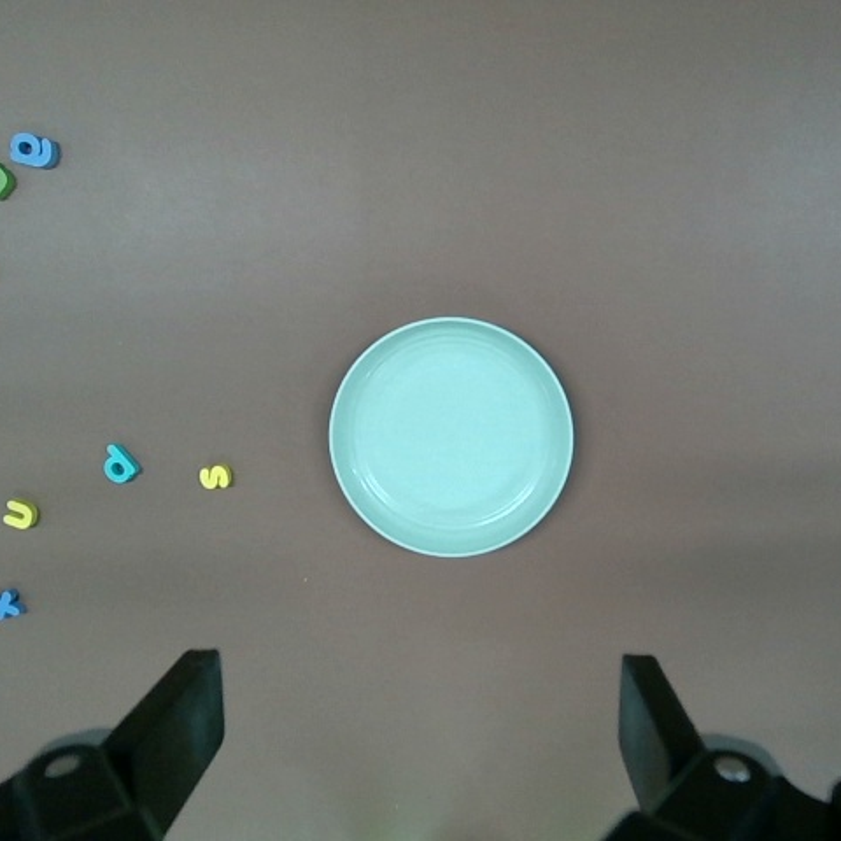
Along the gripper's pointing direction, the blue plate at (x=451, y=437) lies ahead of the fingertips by 0.409 m.
